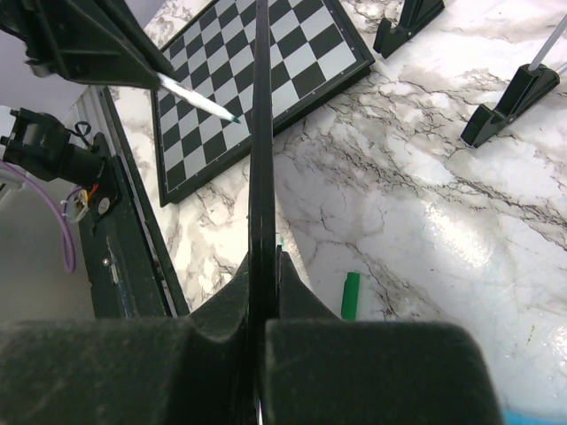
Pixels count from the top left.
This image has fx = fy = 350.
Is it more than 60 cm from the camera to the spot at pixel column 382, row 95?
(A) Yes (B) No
(B)
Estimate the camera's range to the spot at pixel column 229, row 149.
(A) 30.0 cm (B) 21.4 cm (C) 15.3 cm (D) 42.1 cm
(D)
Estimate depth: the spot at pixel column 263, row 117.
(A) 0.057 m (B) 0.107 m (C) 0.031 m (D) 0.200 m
(B)
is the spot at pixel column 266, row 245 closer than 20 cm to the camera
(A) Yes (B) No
(A)
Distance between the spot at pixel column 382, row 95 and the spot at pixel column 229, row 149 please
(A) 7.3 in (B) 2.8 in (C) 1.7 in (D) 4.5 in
(A)
